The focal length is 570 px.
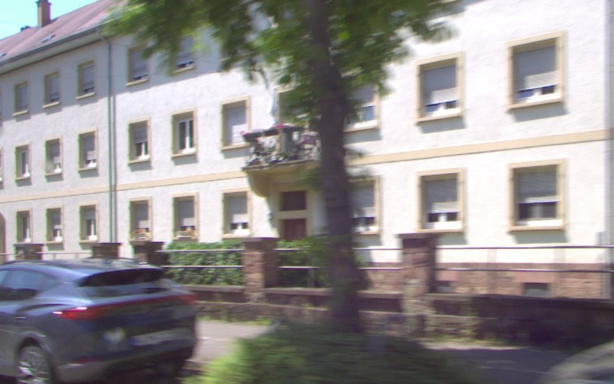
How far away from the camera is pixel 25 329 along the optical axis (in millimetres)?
6595

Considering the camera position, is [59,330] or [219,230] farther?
[219,230]

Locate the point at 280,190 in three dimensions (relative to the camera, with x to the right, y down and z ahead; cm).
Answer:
(-81, -2, 1944)

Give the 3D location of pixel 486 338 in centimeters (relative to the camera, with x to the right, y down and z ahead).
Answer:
(265, 207, 806)

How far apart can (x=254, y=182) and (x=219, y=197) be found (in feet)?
8.44

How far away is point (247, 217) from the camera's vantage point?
2065 cm

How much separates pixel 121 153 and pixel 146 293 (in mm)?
19582

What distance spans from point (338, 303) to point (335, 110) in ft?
5.54

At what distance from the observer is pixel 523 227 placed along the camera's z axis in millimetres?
14034

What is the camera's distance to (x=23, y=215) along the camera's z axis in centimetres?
3069

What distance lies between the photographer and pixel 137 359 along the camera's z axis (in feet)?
21.1

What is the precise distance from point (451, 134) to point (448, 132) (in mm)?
129

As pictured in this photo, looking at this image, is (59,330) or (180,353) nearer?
(59,330)

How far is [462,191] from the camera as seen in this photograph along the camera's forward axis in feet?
49.3

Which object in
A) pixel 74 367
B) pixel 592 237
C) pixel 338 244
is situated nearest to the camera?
pixel 338 244

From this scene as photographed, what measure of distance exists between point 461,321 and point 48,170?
82.5 ft

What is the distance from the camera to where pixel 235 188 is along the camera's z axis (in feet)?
68.5

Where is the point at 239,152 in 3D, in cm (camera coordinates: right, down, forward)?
(-225, -129, 2081)

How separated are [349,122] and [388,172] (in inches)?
452

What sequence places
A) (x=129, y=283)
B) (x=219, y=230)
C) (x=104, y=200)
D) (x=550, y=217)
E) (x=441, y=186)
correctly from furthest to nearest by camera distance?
(x=104, y=200)
(x=219, y=230)
(x=441, y=186)
(x=550, y=217)
(x=129, y=283)

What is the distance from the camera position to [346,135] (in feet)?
17.6

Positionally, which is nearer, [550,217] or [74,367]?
[74,367]

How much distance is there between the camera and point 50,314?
21.4ft
